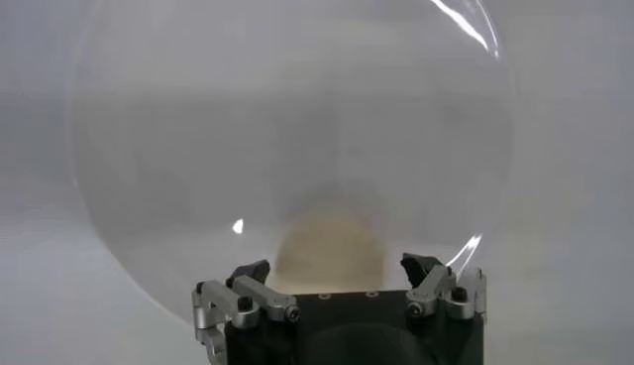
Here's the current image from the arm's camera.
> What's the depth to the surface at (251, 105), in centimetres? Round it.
about 24cm
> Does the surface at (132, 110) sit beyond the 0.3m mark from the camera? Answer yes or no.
no
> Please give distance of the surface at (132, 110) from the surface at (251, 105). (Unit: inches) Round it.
about 3in
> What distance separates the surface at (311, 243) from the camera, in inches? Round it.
about 10in
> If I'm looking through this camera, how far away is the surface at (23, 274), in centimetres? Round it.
about 23cm
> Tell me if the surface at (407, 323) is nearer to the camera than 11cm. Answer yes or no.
no
